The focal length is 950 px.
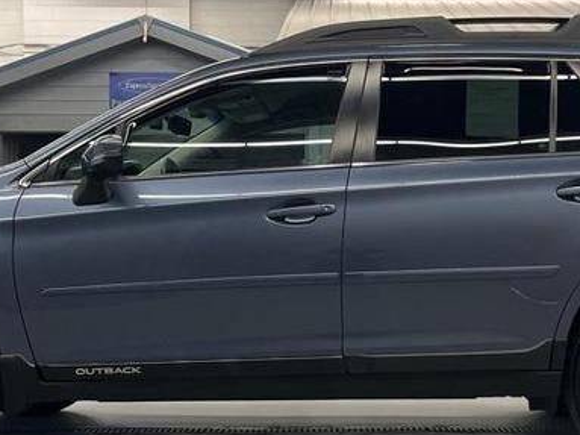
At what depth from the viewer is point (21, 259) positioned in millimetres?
4003

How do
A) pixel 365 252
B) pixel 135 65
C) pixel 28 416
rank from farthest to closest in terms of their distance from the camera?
pixel 135 65, pixel 28 416, pixel 365 252

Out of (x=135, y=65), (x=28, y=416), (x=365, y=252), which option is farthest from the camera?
(x=135, y=65)

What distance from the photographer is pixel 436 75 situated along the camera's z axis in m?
4.21

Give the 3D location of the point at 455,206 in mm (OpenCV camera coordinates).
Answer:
(682, -40, 3930)

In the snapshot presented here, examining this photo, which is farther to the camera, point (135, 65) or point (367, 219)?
point (135, 65)

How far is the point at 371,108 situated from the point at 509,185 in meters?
0.69

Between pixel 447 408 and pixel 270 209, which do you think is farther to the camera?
pixel 447 408

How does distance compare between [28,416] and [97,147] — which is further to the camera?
[28,416]

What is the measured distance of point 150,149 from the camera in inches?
165

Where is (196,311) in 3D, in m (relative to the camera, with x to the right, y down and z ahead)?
(-0.39, 0.39, 3.95)

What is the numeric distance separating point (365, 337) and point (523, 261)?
720 mm

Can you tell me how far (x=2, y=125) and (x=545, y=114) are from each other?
1008 cm

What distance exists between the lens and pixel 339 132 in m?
4.13

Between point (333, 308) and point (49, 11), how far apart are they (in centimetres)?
1918

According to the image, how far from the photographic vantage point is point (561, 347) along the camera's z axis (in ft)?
12.9

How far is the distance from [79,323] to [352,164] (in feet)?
4.36

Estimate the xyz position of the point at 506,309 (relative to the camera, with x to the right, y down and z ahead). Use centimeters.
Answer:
(90, 39, 392)

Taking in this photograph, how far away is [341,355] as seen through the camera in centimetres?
395

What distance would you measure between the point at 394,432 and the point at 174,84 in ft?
7.38

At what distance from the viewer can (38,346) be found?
4.01m

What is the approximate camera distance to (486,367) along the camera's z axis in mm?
3933

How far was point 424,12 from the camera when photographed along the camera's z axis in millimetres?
14883
